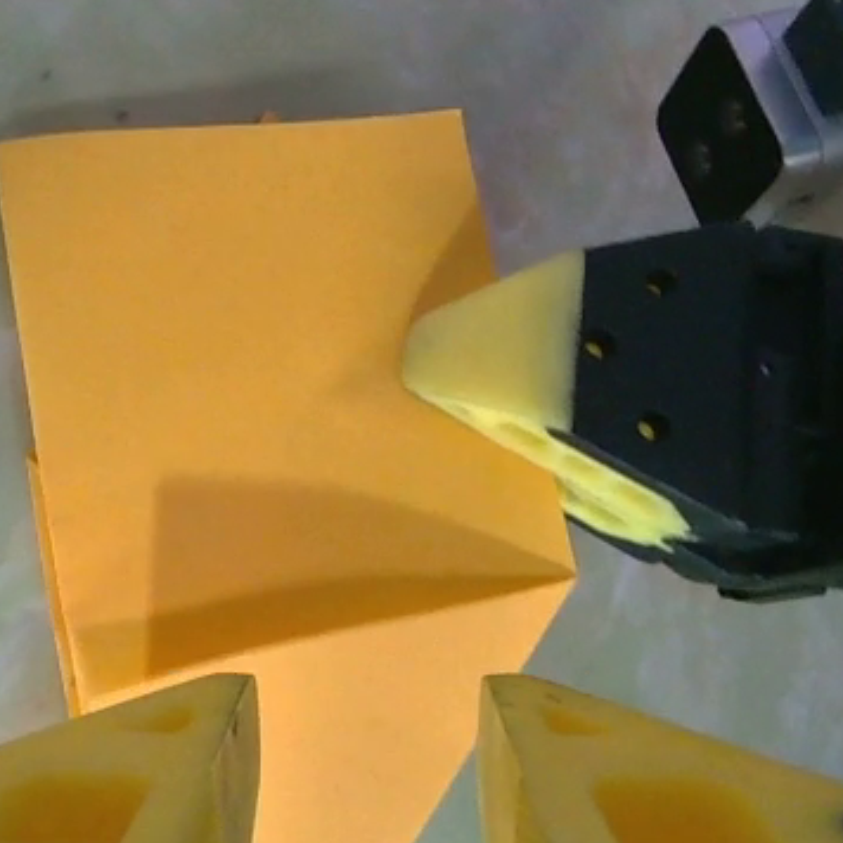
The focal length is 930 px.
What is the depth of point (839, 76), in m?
0.196
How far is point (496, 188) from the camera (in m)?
0.269
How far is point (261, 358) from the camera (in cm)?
17.9
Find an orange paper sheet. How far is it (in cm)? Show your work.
Pixel: (254, 507)
Edges: (46, 557), (552, 485)
Size in the image = √((552 − 46)² + (557 − 485)²) = 511 px
True size ≈ 9.7 cm
Depth = focal length × true size / size in the image = 930 × 9.7 / 511 = 17.7 cm
